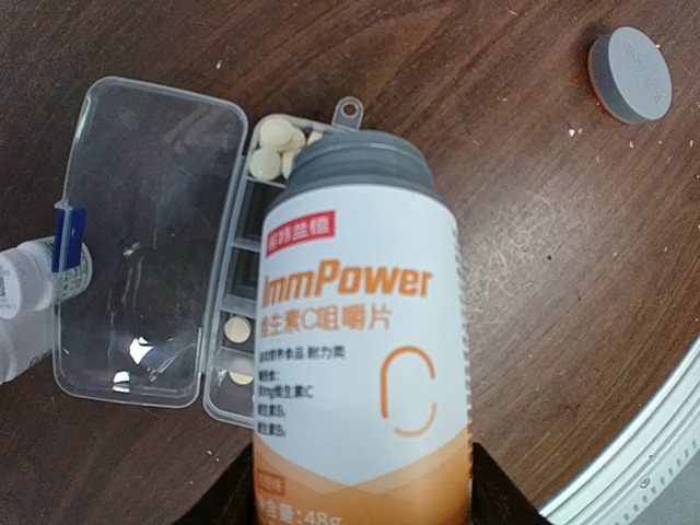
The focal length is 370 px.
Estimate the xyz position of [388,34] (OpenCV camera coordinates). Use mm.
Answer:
(13, -104, 137)

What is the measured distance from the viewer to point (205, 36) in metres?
0.129

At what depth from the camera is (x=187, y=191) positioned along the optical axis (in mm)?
142

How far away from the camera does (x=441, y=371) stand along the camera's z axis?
0.222 ft

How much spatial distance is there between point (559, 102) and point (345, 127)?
0.108 m

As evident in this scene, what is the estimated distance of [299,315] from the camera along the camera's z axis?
6.9 cm

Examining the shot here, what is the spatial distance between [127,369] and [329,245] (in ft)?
0.479

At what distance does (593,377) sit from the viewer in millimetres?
180

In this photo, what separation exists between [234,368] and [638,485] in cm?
31.5

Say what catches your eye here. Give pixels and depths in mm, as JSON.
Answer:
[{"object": "white-and-orange bottle", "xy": [356, 329], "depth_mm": 65}, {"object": "grey cap", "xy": [631, 73], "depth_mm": 131}, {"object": "open pill box", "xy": [143, 242], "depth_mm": 144}]

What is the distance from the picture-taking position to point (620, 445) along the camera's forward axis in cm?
19.6

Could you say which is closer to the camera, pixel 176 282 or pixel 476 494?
pixel 476 494

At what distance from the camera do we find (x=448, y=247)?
0.080 m

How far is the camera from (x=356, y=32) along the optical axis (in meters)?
0.135

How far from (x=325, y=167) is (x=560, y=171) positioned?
0.130m

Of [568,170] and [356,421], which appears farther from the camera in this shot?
[568,170]

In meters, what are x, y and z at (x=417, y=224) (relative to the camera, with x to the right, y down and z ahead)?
(0.012, -0.010, 0.075)

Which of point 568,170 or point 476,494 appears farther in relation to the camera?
point 568,170
